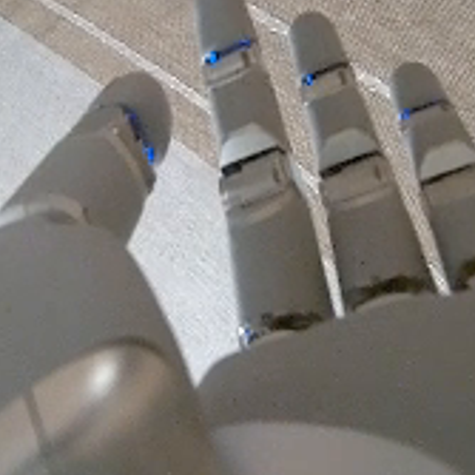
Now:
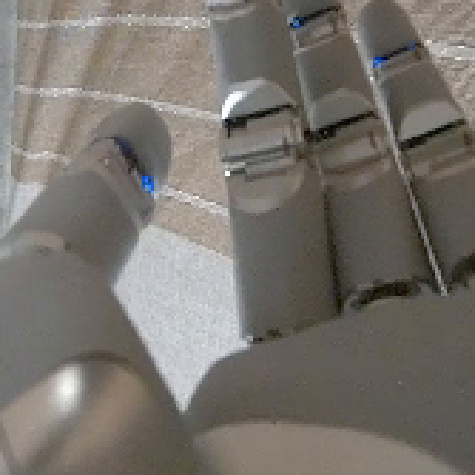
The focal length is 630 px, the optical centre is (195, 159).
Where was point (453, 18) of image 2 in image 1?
out of view
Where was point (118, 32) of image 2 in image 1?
out of view
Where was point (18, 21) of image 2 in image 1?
out of view
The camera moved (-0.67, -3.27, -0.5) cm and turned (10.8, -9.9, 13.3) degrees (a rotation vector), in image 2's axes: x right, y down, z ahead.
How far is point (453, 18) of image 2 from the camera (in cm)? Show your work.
Same point in image 1: out of view, so can't triangulate
Estimated depth ≈ 57.3 cm
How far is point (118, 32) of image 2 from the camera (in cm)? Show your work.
Same point in image 1: out of view, so can't triangulate
Estimated depth ≈ 92.8 cm
